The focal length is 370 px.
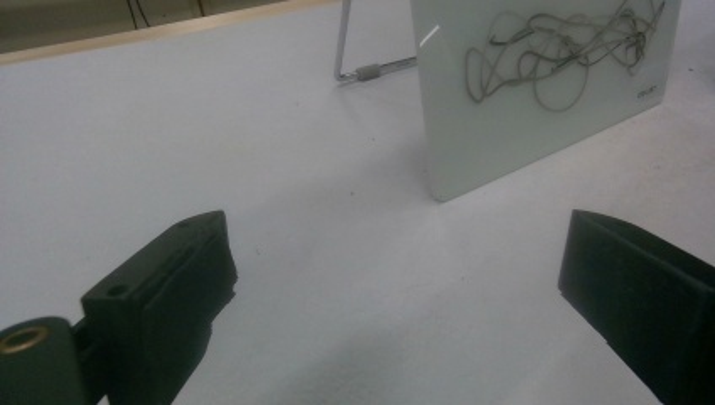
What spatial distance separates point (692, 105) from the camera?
0.271 meters

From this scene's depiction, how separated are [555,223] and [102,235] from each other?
0.234 m

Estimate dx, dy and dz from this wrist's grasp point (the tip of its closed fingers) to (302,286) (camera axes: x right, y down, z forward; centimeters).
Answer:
(-3.4, 3.0, 5.1)

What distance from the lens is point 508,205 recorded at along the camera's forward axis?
19.9 cm

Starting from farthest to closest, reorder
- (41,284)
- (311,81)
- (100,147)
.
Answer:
(311,81), (100,147), (41,284)

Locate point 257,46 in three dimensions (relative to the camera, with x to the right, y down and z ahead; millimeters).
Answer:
(-96, -149, 346)

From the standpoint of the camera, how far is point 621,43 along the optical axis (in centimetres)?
22.7

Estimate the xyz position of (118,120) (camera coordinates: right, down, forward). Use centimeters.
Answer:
(-17.0, -5.9, 25.9)

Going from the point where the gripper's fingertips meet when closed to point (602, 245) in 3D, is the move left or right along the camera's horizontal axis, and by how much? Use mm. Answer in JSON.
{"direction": "right", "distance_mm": 44}

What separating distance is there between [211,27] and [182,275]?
38.6 cm

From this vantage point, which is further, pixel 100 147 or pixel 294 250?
pixel 100 147

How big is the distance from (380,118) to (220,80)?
141mm

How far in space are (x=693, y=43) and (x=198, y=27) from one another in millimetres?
494

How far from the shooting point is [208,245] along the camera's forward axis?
7.9 centimetres

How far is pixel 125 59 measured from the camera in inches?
12.82

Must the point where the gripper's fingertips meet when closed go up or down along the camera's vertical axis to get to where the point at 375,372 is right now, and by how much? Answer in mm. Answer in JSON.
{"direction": "down", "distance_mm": 57}

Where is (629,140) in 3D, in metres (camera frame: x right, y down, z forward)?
(0.180, -0.041, 0.240)

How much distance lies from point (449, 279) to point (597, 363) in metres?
0.064

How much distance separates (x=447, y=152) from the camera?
0.622ft

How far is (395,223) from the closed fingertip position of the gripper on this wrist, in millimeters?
77

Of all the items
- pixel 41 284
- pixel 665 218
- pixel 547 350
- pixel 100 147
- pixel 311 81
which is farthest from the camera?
pixel 311 81

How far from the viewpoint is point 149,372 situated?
0.198 feet

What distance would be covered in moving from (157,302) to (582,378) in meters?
0.148

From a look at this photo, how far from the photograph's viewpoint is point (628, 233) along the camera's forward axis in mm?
77

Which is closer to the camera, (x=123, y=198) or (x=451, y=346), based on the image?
(x=451, y=346)

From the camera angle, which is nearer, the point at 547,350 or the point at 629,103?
the point at 547,350

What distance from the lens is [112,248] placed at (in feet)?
0.589
